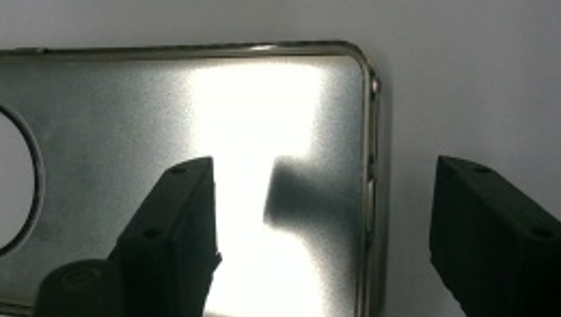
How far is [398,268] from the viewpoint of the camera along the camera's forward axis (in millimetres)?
123

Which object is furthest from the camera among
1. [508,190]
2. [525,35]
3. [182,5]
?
[182,5]

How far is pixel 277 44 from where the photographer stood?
13.1 cm

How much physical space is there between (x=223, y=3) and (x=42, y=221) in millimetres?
93

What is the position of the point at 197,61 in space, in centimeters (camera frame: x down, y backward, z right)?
(-2.9, -13.8, -2.4)

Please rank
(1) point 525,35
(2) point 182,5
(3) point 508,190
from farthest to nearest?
(2) point 182,5
(1) point 525,35
(3) point 508,190

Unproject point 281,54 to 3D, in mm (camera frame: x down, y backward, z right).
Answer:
(-29, -131, 0)

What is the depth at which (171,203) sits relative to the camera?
0.081 m

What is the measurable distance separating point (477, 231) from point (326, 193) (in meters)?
0.054

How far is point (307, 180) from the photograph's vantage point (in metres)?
0.130

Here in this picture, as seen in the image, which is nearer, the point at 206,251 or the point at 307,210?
the point at 206,251

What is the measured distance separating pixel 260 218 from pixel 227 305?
0.028 meters

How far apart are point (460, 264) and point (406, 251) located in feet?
0.127

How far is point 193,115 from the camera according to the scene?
0.457 ft

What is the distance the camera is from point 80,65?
151 mm

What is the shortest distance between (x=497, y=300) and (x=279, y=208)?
7.0 centimetres

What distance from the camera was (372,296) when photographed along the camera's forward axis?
0.410ft

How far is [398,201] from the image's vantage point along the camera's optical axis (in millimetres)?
123

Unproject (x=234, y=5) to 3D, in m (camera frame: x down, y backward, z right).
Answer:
(-0.044, -0.135, -0.013)

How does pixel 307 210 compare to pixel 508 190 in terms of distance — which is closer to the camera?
pixel 508 190

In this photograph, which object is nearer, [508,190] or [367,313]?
[508,190]

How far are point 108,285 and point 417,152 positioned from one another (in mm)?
85

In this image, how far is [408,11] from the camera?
12.2 centimetres
